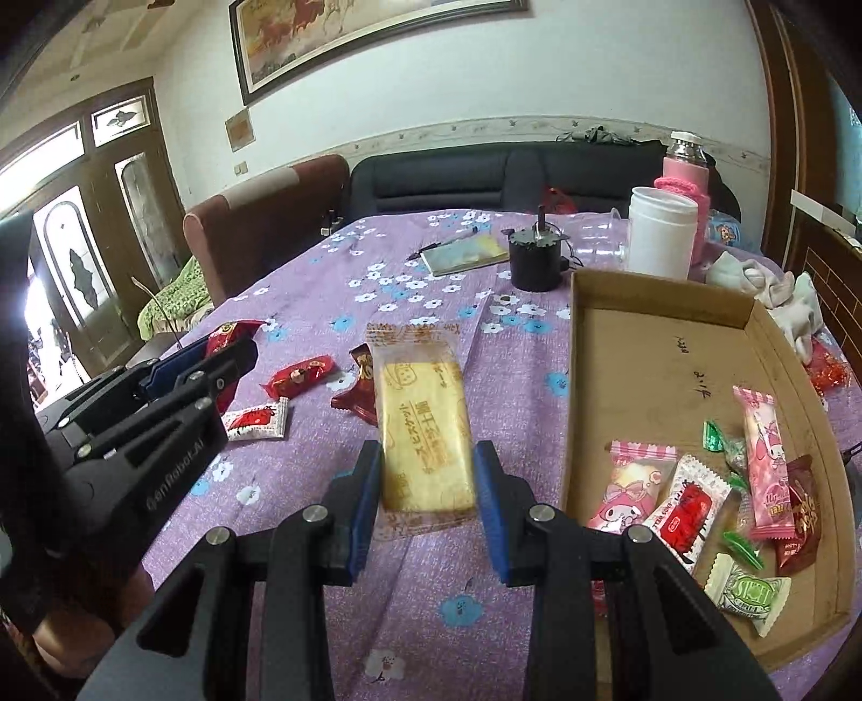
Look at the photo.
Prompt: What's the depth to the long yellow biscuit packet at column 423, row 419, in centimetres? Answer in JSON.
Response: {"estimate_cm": 12.7}

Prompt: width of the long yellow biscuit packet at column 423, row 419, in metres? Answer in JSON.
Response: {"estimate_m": 0.034}

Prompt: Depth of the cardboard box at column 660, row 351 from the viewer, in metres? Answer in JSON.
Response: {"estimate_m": 0.220}

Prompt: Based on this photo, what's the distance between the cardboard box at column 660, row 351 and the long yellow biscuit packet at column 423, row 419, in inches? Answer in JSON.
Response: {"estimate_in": 8.4}

